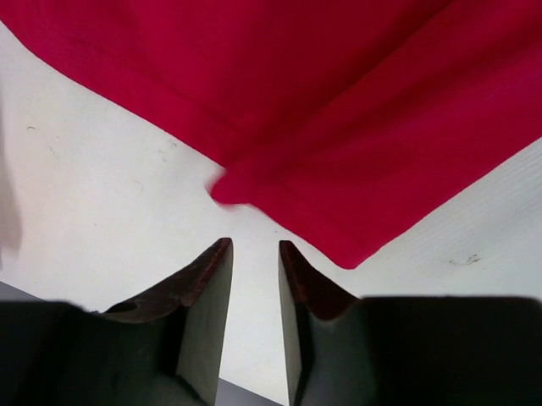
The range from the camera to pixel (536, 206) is 169 millimetres.
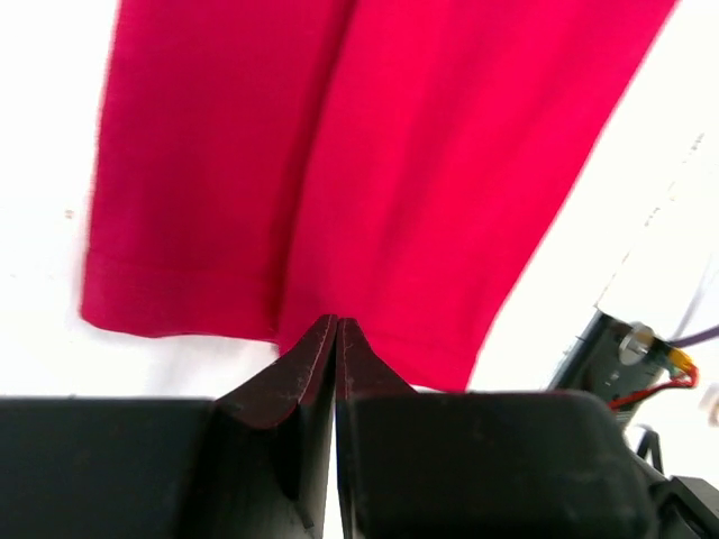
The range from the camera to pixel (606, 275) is 259 millimetres.
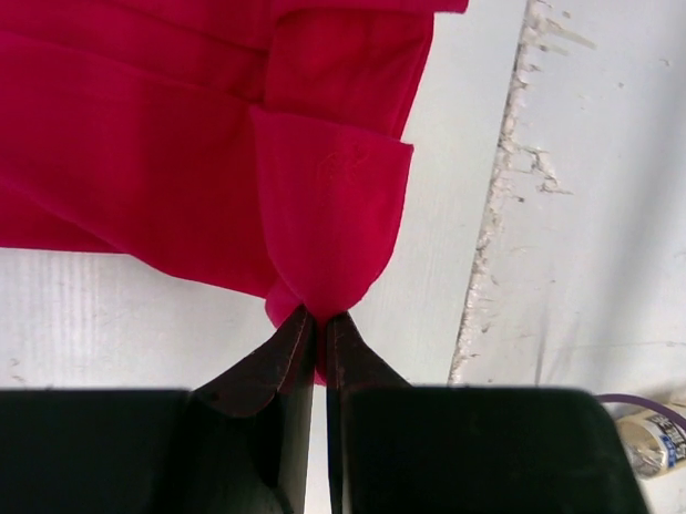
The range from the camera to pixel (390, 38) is 154 millimetres.
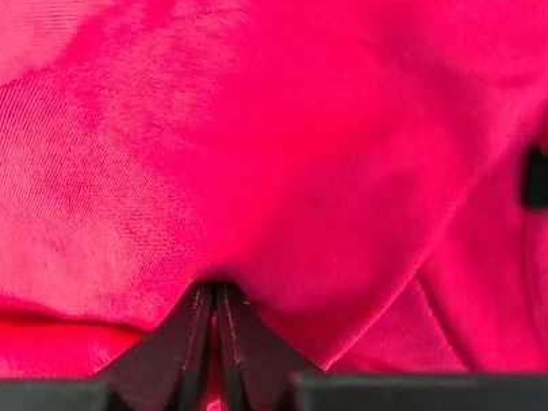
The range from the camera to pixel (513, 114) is 130 millimetres.
